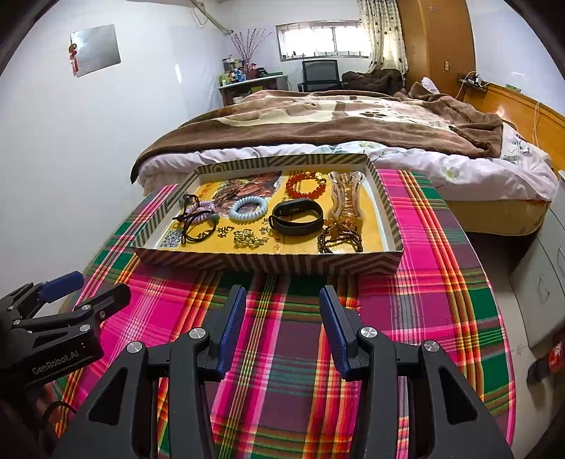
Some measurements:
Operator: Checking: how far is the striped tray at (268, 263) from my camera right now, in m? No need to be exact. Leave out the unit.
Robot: 0.2
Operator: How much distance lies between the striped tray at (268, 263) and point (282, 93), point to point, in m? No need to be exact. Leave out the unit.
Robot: 1.9
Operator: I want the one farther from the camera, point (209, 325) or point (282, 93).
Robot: point (282, 93)
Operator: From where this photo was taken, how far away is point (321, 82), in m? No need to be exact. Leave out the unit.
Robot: 2.1
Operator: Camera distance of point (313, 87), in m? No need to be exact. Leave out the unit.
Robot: 2.1
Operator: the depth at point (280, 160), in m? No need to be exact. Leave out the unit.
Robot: 0.4
